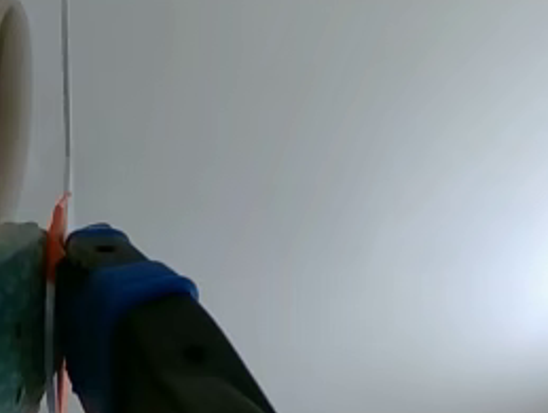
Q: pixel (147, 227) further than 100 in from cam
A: Nope.
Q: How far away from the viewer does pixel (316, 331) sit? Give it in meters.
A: 2.078 m.
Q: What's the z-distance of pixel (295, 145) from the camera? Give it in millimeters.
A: 1477 mm.
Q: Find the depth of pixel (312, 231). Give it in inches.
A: 67.4 in.
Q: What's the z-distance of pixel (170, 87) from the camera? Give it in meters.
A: 1.331 m.
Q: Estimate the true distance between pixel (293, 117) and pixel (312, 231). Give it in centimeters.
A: 35.9 cm.
